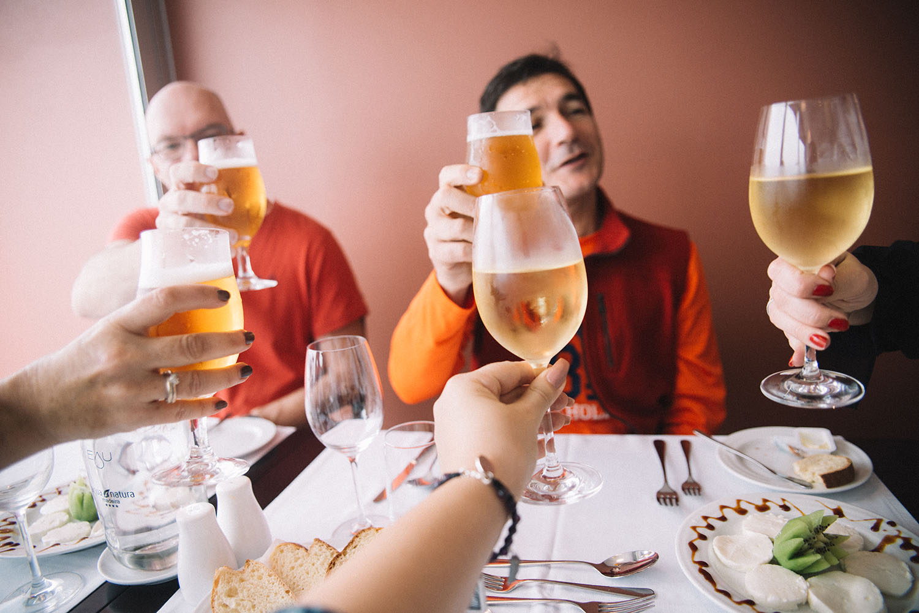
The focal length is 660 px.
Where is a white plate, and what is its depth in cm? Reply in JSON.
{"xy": [784, 458], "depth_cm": 72.6}
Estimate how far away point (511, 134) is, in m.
0.718
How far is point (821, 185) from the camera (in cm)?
54.9
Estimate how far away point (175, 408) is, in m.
0.555
